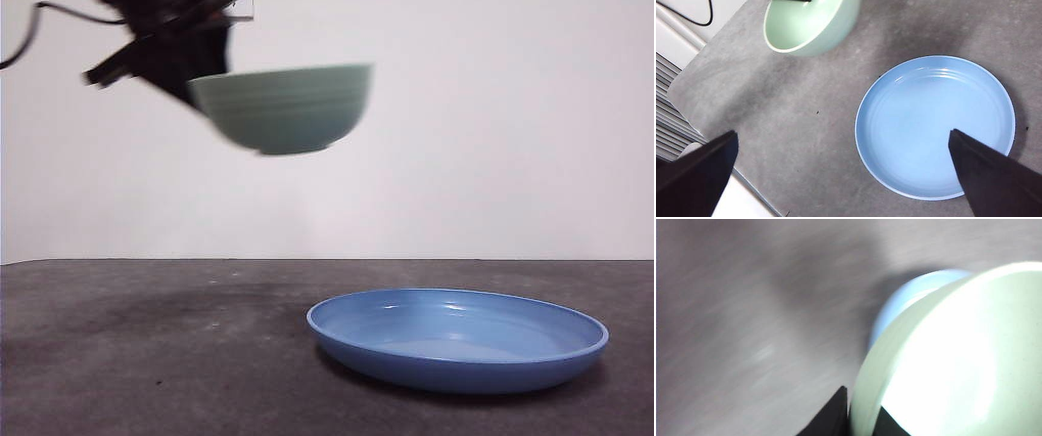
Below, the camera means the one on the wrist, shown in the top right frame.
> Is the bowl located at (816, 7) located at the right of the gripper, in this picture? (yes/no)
No
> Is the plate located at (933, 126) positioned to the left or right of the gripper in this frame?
Right
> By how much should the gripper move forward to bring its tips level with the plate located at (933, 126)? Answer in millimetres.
223mm
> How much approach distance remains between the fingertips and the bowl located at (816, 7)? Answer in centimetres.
31.9cm
